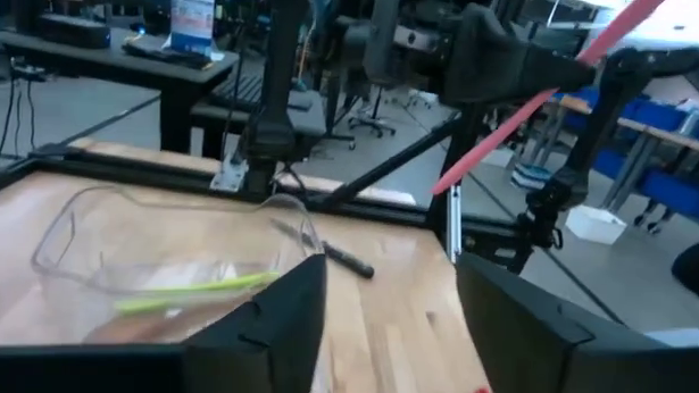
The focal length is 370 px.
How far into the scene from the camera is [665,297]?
8.424 ft

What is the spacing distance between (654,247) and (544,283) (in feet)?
6.258

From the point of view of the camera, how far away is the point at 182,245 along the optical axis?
1.732 ft

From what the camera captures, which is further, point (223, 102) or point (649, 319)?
point (649, 319)

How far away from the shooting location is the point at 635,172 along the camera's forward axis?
353.9 centimetres

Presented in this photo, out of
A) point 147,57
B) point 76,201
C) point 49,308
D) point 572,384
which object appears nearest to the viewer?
point 572,384

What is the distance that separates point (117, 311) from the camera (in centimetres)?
39.2

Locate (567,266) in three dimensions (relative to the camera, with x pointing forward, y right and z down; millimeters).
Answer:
(2679, 1619, 519)

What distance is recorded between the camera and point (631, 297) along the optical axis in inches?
96.88

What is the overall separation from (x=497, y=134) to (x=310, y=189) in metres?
0.536

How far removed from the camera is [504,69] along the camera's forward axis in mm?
231

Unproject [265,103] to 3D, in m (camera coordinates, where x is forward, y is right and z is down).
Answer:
(0.605, -0.137, -0.151)

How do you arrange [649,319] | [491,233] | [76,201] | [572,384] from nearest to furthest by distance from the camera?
[572,384]
[76,201]
[491,233]
[649,319]

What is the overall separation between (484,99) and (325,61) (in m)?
0.187

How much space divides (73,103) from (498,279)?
14.214 ft

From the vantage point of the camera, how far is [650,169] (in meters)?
3.497

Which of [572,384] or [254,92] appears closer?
[572,384]

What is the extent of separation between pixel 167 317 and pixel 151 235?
0.575ft

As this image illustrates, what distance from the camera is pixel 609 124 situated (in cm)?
64.9

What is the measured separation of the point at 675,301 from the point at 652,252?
2.947ft

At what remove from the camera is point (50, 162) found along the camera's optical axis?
0.629m

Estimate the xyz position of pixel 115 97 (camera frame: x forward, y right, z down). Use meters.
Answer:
(3.902, -2.471, -1.048)

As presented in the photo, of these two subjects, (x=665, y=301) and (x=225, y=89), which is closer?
(x=225, y=89)
